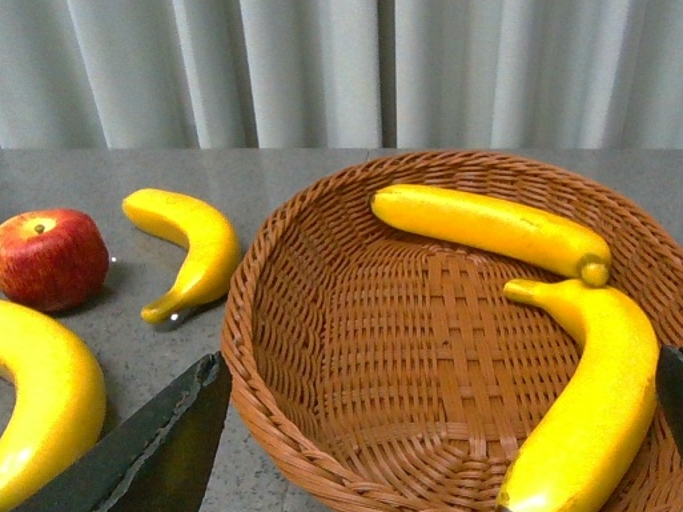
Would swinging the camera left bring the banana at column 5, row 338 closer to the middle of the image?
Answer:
yes
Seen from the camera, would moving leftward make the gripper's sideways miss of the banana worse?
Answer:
no
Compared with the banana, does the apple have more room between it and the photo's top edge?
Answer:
no
